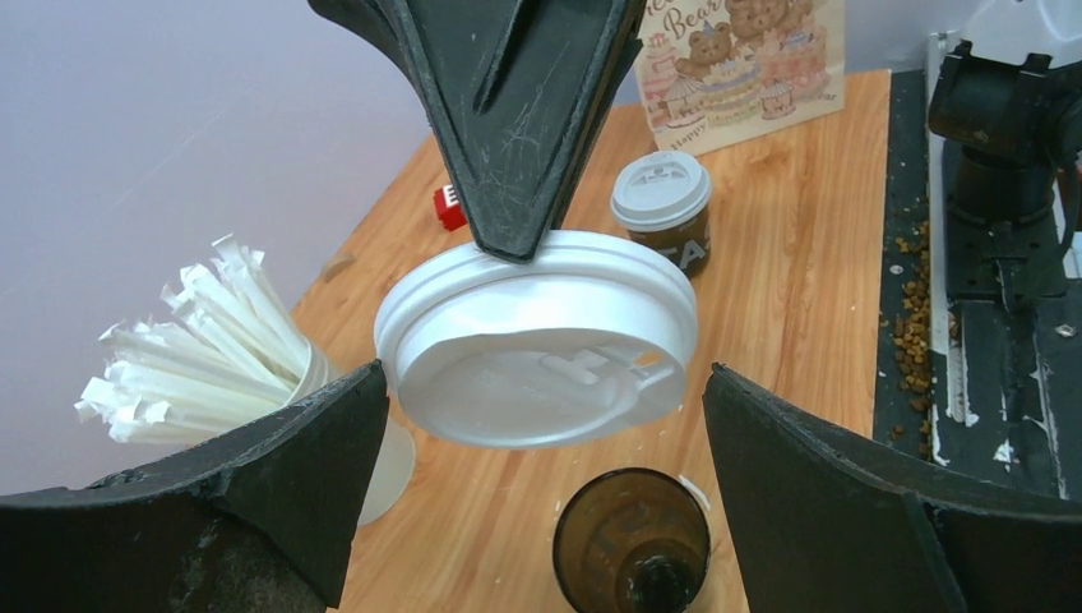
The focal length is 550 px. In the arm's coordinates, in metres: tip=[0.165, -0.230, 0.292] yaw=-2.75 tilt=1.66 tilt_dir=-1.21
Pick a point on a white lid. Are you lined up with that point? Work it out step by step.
White lid: at (512, 344)
Spot straight below the gripper: (545, 376)
Offset right in the picture ≈ 0.002 m
Offset up in the picture ≈ -0.010 m (measured in the arm's xy plane; from this camera angle, the point appears above the landing spot)
Picture right, in the arm's axes = (cos(yaw), sin(yaw)) = (cos(-2.75), sin(-2.75)) = (-0.924, -0.382)
Picture up, in the arm's axes = (-sin(yaw), cos(yaw)) = (0.382, -0.924)
Move = offset right * picture right + offset up * picture up = 0.002 * (-0.924, -0.382) + (-0.010) * (0.382, -0.924) = (-0.006, 0.008) m
New position = tip + move = (0.165, -0.230) + (-0.006, 0.008) = (0.159, -0.222) m
Distance to move = sqrt((-0.006)^2 + 0.008^2) = 0.010 m
Lined up (within 0.02 m)? 0.010 < 0.02, so yes
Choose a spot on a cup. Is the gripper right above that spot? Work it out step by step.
Cup: at (662, 190)
Spot straight below the gripper: (545, 376)
Offset right in the picture ≈ 0.034 m
Offset up in the picture ≈ 0.316 m
Picture right, in the arm's axes = (cos(yaw), sin(yaw)) = (cos(-2.75), sin(-2.75)) = (-0.924, -0.382)
Picture up, in the arm's axes = (-sin(yaw), cos(yaw)) = (0.382, -0.924)
Move = offset right * picture right + offset up * picture up = 0.034 * (-0.924, -0.382) + 0.316 * (0.382, -0.924) = (0.089, -0.305) m
New position = tip + move = (0.165, -0.230) + (0.089, -0.305) = (0.254, -0.535) m
Distance to move = sqrt(0.089^2 + (-0.305)^2) = 0.318 m
Lined up (within 0.02 m)? 0.318 >= 0.02, so no
